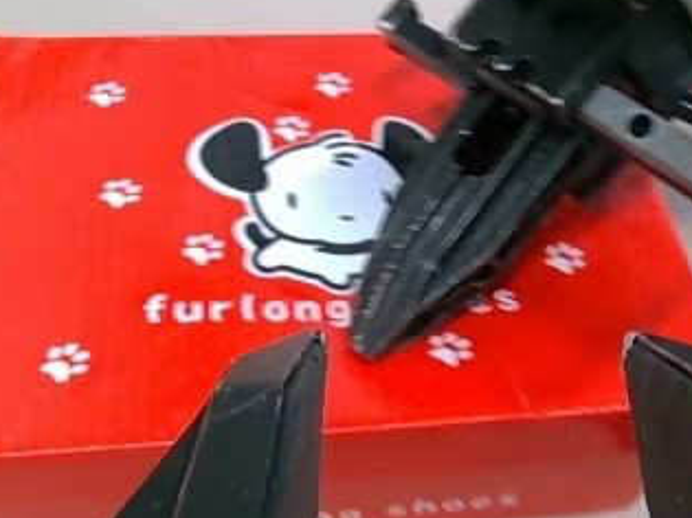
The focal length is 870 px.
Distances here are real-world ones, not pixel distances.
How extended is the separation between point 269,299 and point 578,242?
86 millimetres

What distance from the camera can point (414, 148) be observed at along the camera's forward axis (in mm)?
259

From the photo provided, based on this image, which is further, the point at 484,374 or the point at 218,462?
the point at 484,374

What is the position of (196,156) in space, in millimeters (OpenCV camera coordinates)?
(-42, -29, 250)

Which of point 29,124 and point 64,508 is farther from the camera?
point 29,124

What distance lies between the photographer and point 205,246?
0.228 metres

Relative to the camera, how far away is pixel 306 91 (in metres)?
0.272

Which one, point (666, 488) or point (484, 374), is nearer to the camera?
point (666, 488)

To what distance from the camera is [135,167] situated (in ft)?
0.806

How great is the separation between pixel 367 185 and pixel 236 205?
3.7 centimetres

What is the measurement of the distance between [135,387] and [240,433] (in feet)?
0.435

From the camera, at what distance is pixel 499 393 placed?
8.03 inches

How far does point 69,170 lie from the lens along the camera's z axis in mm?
243

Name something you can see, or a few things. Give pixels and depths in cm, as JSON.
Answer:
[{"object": "closed shoebox", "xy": [99, 229], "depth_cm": 23.0}]

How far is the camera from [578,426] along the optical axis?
20.7cm

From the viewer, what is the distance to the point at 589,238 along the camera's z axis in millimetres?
237

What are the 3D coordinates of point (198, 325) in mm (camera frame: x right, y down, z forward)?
(-35, 16, 212)

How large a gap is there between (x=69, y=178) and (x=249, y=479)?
18.9cm
